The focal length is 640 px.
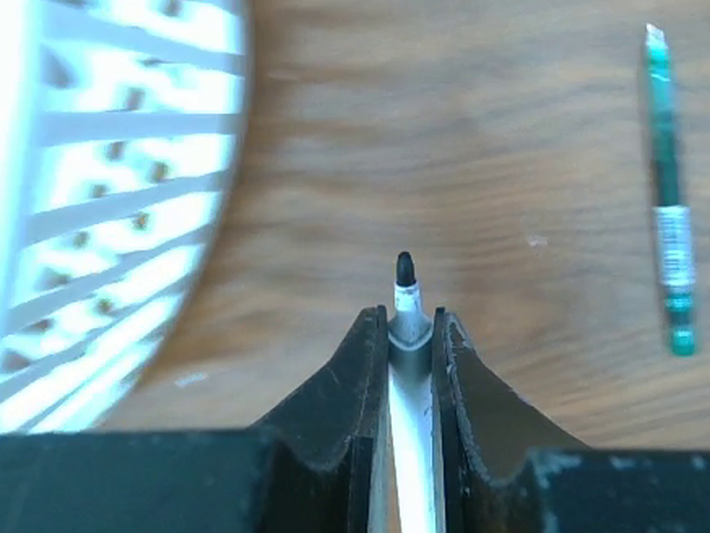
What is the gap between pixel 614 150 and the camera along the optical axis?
0.23 meters

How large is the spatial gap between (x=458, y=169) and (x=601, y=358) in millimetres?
95

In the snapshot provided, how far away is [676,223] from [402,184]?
10.5 cm

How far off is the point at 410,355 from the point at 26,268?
80 mm

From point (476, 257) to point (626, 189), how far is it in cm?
6.3

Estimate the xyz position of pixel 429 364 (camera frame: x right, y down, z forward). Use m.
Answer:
(0.017, 0.022, 0.143)

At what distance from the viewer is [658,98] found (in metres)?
0.22

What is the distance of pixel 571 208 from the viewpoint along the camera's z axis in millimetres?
241

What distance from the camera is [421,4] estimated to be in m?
0.24

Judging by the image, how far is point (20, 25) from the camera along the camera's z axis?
4.08 inches

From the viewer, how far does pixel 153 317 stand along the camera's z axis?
242mm

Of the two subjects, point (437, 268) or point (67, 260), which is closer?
point (67, 260)

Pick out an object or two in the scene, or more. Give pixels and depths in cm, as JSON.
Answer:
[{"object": "dark green pen", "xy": [668, 255], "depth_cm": 22.9}, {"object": "white-barrelled pen", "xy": [405, 291], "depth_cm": 14.2}]

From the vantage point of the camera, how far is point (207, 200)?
0.24m

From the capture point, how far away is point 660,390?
0.25 meters

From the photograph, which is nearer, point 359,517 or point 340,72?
point 359,517

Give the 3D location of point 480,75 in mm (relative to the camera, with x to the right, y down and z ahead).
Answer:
(48, -73, 238)
